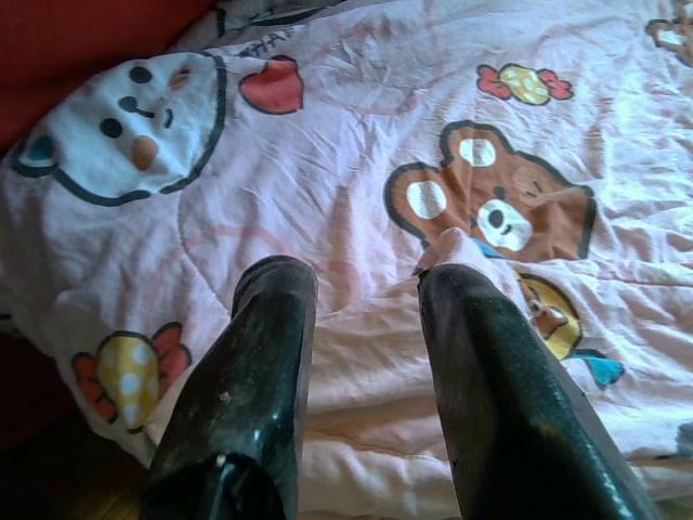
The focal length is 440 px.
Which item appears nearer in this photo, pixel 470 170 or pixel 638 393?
pixel 638 393

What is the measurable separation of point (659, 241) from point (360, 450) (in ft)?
1.175

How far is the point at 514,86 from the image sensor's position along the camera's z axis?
20.09 inches

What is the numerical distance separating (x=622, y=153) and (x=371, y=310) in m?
0.395

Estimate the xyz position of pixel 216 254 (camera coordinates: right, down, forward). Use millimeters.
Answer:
(-103, -4, 351)

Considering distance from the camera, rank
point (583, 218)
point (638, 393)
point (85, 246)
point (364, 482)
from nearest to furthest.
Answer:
point (364, 482)
point (638, 393)
point (85, 246)
point (583, 218)

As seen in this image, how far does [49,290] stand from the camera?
349mm

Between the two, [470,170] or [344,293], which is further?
[470,170]

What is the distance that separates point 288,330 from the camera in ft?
0.217

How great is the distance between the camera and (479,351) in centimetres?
6.6

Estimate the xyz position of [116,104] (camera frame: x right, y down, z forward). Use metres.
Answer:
(-0.210, -0.143, 0.397)

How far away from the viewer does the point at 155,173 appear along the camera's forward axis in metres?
0.382

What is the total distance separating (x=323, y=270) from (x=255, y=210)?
3.26 inches

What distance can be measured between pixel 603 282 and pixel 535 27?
388 mm

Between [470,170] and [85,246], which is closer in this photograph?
[85,246]

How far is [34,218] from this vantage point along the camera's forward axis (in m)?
0.355

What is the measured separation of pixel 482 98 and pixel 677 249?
251 millimetres

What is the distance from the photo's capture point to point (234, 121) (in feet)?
1.372

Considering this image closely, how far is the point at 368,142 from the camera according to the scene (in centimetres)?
43.9

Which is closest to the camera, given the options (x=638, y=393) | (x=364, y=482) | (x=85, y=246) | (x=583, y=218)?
(x=364, y=482)

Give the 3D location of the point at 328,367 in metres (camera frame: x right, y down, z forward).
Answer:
(-0.008, 0.061, 0.243)

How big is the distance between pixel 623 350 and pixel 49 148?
492mm

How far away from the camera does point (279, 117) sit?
431 millimetres
